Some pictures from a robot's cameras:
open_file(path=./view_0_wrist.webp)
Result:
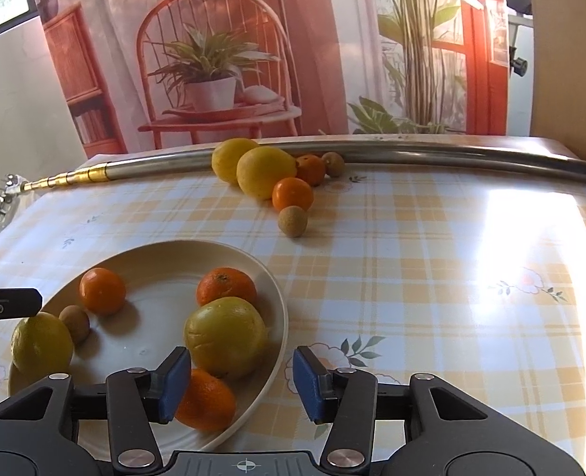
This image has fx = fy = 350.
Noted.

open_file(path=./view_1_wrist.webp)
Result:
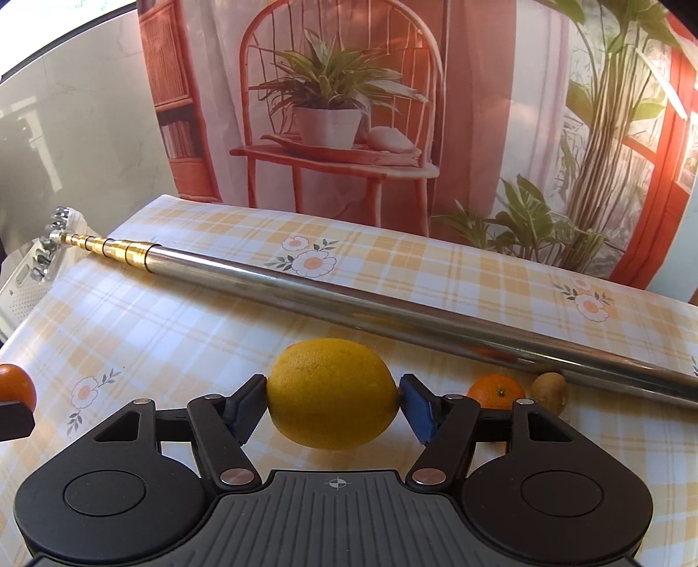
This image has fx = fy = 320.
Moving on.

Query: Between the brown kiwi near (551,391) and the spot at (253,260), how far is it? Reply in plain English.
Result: The Euclidean distance from the spot at (253,260) to the brown kiwi near (551,391) measures 27.1cm.
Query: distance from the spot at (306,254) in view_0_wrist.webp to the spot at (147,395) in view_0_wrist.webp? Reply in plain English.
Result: A string stretched from the spot at (306,254) in view_0_wrist.webp to the spot at (147,395) in view_0_wrist.webp would measure 21.9cm.
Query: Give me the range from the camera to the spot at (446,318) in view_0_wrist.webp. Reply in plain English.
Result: The camera is separated from the spot at (446,318) in view_0_wrist.webp by 22.0cm.
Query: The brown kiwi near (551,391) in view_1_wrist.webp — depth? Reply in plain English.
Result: The brown kiwi near (551,391) in view_1_wrist.webp has a depth from the camera of 16.1cm.
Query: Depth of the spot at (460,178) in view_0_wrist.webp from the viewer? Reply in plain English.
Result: In camera coordinates, the spot at (460,178) in view_0_wrist.webp has a depth of 37.5cm.
